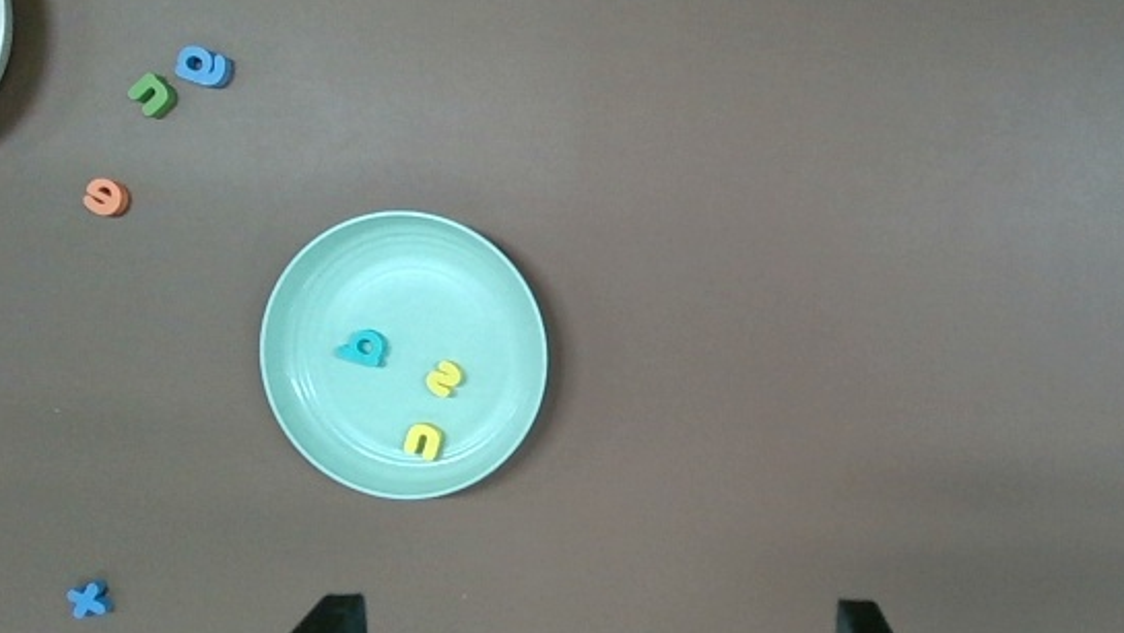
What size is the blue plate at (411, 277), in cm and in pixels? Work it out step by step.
True span ≈ 19.6 cm
Edge pixels: (260, 355), (545, 355)
Apparent span = 545 − 260 = 285 px
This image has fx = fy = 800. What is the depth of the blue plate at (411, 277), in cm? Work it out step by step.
Depth = focal length × true span ÷ apparent span = 800 × 19.6 ÷ 285 = 55.0 cm
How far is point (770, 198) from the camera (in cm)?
55.2
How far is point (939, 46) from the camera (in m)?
0.54
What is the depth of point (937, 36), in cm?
54.0
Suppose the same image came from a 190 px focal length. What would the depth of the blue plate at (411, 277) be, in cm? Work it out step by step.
Depth = focal length × true span ÷ apparent span = 190 × 19.6 ÷ 285 = 13.1 cm
